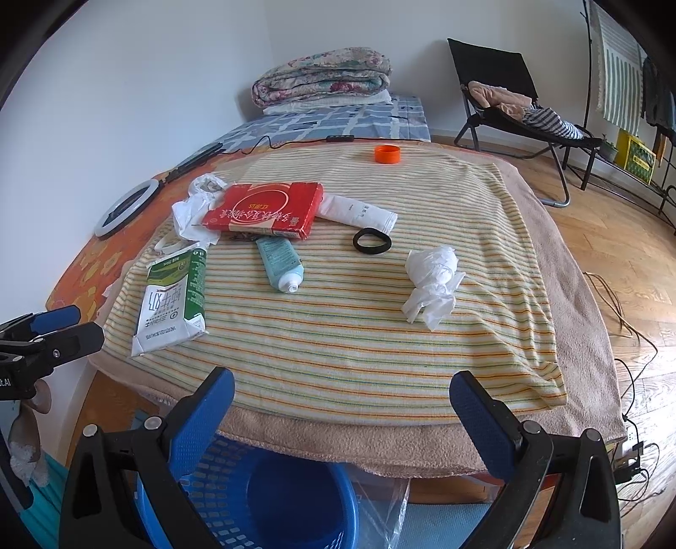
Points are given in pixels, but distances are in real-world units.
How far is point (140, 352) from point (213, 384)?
17.9cm

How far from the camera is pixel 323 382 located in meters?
0.187

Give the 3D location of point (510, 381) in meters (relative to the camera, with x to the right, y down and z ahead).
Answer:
(0.130, 0.066, 0.159)

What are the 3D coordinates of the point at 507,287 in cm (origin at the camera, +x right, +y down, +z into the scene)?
(16.5, -0.6, 21.8)

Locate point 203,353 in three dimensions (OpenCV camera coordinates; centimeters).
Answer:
(-12.7, 5.5, 21.3)

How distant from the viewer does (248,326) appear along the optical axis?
22.7cm

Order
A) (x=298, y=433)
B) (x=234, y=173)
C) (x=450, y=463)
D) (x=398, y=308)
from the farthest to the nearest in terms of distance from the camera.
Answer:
1. (x=234, y=173)
2. (x=398, y=308)
3. (x=298, y=433)
4. (x=450, y=463)

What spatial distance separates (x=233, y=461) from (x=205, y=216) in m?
0.378

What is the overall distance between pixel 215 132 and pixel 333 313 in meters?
1.317

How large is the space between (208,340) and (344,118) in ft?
3.228

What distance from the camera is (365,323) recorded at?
0.707ft

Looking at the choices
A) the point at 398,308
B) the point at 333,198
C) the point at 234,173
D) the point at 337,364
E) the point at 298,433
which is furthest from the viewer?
the point at 234,173

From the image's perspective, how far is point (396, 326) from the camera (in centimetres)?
20.9

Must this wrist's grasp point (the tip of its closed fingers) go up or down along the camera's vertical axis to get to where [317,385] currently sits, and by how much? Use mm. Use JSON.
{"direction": "down", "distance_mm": 32}

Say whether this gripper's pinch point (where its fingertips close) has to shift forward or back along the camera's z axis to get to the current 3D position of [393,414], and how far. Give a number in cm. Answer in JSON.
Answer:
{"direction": "forward", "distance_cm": 3.4}

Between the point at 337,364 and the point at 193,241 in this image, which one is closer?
the point at 337,364

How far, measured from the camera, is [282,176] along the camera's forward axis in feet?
1.362

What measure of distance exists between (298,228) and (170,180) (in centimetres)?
62.0

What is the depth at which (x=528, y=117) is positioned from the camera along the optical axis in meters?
0.626

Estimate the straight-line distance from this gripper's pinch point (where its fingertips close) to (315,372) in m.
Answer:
0.071

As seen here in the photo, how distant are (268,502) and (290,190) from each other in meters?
0.503

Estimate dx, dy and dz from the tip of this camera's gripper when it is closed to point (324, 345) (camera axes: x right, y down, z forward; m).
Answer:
(-0.014, 0.005, 0.078)

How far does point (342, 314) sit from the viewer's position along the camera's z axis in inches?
8.77

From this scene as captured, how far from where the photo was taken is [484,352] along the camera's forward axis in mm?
181

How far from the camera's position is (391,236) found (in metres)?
0.282

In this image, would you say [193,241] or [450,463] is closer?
[450,463]

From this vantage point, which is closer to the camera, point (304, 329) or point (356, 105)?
point (304, 329)
